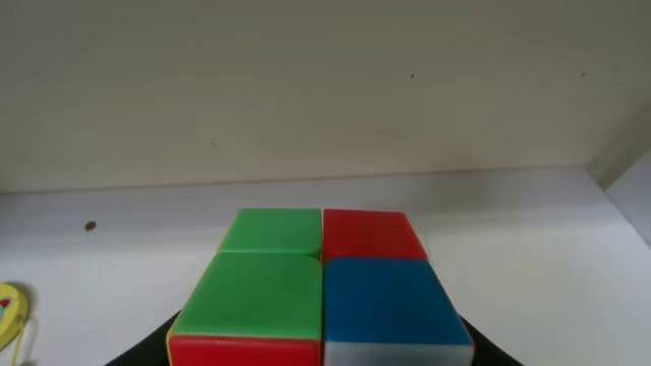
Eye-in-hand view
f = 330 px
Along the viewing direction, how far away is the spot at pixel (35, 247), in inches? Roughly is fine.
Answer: Approximately 10 in.
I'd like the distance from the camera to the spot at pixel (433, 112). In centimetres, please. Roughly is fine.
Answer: The depth is 25 cm.
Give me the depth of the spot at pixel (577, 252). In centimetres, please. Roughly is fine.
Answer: 25 cm.
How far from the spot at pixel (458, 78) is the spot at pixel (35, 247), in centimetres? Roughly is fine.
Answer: I get 33 cm.
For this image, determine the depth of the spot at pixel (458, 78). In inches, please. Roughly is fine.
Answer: I'd say 9 in.
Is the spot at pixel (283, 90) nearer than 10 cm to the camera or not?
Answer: No
